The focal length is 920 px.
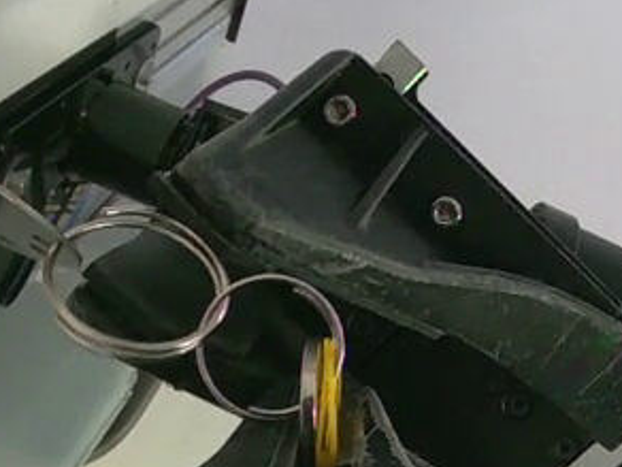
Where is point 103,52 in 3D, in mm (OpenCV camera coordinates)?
(-124, -108, 568)

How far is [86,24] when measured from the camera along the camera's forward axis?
528 mm

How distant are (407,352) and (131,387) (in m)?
0.94

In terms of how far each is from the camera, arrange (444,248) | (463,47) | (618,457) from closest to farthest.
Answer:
(444,248) < (618,457) < (463,47)

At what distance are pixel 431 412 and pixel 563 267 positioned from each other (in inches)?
1.69

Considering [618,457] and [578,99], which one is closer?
[618,457]

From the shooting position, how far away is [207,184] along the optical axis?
124 mm

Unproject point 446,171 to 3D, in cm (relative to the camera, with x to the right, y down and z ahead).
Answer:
(2.8, -1.2, 18.9)

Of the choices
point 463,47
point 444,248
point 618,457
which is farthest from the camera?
point 463,47

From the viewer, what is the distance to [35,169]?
0.52m

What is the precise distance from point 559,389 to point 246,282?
0.07 metres

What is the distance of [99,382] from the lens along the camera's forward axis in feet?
3.04

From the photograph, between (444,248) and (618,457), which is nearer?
(444,248)

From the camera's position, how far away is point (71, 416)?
2.895 feet

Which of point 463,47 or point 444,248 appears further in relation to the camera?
point 463,47

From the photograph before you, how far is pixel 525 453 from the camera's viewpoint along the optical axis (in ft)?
0.66

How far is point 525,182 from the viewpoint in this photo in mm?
866

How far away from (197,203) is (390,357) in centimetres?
8.7

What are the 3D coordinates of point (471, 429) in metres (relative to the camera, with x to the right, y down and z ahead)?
(0.036, 0.044, 0.201)

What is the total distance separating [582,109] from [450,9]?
14.8cm

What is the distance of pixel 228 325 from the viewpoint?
0.505ft

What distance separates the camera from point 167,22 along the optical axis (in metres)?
0.66

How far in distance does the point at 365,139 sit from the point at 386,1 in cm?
64.6
